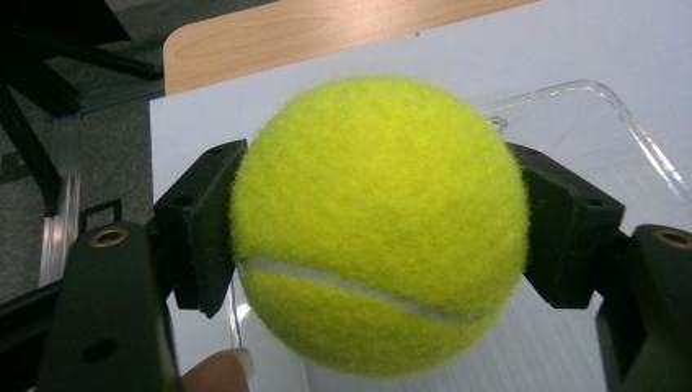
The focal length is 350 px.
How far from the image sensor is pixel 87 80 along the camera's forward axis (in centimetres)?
117.8

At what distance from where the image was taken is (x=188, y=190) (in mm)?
82

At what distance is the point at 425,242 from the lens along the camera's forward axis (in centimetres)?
6.5

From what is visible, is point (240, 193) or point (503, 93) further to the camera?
point (503, 93)

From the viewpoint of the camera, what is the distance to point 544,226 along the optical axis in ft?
0.28

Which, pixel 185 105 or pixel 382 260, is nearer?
pixel 382 260

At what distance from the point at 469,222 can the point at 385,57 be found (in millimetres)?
214

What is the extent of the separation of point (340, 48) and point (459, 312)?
26.7 centimetres

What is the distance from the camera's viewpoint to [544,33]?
250 millimetres

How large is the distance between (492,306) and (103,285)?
75mm

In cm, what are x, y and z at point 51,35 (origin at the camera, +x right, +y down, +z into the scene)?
(-79.0, -43.3, 94.7)

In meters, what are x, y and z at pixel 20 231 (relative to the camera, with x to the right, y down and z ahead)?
(-0.898, 0.099, 0.972)

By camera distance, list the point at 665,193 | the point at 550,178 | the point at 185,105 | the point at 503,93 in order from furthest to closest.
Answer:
1. the point at 185,105
2. the point at 503,93
3. the point at 665,193
4. the point at 550,178

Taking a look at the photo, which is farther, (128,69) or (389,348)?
(128,69)

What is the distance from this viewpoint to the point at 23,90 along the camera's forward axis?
998 millimetres

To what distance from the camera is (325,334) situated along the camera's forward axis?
7.1 centimetres

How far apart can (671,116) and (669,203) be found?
6.1 cm

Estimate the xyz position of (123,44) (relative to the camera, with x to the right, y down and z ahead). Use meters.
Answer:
(-0.786, -0.535, 1.246)

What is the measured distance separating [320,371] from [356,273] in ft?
0.41

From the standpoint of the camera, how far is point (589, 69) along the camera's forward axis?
0.23 m

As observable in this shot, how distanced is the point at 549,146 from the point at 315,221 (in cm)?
19.4

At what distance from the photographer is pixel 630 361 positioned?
2.54 inches

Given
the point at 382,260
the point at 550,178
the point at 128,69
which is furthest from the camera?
the point at 128,69
